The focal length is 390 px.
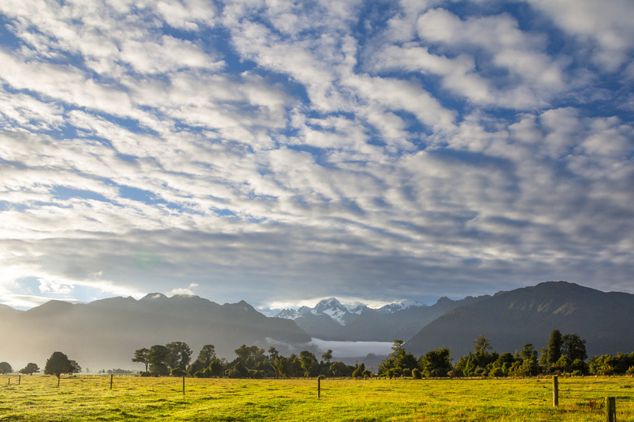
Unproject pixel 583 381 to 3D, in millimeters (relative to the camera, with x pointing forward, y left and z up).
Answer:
(64125, -43306, -27769)

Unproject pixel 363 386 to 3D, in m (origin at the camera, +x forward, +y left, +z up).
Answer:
(79.81, -9.46, -35.55)

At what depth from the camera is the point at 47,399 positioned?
169ft

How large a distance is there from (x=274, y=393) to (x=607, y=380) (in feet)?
178

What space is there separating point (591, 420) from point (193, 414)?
108 ft

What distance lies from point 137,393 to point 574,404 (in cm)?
5761

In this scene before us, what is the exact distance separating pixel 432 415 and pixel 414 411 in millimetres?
3017

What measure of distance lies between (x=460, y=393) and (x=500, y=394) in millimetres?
7136

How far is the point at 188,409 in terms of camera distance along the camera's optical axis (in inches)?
1682

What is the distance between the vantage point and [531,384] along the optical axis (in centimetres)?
6644

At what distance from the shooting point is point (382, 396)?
54.4 m

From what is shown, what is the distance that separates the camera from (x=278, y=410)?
42.0 metres

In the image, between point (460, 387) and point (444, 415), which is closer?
point (444, 415)

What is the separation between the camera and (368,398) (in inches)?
2056

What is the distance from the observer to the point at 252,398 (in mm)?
53000

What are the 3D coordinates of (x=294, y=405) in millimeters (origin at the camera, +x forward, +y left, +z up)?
(46062, 2612, -22701)

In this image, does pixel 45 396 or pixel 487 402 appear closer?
pixel 487 402

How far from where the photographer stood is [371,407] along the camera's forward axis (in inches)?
1563

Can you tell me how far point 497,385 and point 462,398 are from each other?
81.7ft

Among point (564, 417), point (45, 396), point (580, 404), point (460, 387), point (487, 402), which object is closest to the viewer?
point (564, 417)

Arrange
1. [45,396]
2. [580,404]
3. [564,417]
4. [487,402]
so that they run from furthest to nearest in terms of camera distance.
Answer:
[45,396] → [487,402] → [580,404] → [564,417]

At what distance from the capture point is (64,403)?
4688cm

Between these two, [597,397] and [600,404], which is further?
[597,397]
